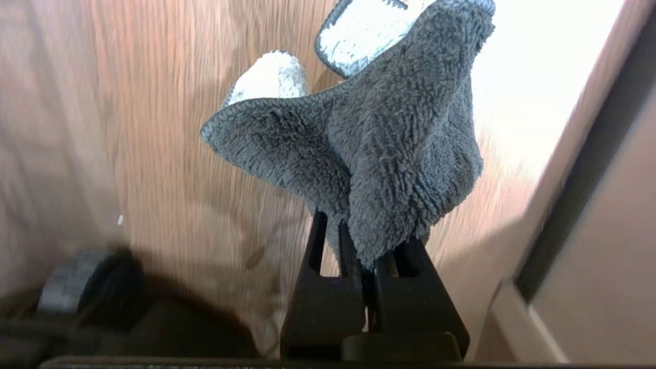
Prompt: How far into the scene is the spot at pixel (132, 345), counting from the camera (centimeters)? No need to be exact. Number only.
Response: 38

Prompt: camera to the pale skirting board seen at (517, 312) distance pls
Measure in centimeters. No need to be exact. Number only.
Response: 49

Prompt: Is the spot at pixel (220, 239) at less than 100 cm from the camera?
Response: yes

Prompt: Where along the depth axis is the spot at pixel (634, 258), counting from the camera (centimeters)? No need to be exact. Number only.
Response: 33

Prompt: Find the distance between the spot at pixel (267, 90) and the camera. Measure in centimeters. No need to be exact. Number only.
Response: 14

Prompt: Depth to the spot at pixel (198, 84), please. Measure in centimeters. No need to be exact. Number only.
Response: 41

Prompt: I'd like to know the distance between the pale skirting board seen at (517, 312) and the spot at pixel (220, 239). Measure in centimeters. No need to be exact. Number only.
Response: 46

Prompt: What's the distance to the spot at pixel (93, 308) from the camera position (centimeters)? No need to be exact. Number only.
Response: 43

